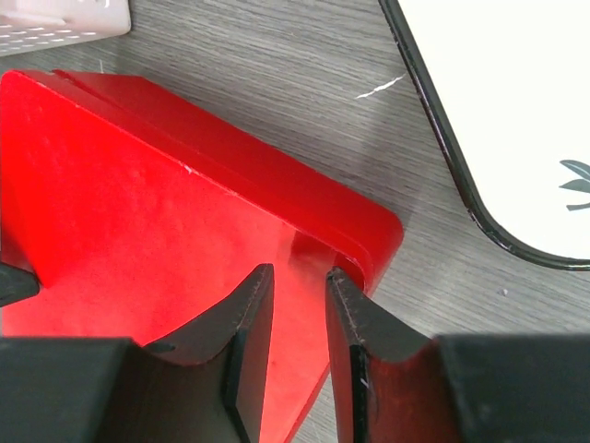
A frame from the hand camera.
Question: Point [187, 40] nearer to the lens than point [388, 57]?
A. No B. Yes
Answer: A

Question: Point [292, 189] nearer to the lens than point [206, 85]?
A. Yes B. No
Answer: A

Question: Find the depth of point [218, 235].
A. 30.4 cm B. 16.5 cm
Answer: B

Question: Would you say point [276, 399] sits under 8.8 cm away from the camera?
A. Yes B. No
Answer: B

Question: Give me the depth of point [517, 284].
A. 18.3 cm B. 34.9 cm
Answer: A

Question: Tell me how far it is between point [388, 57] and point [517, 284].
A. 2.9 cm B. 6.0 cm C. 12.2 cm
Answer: C

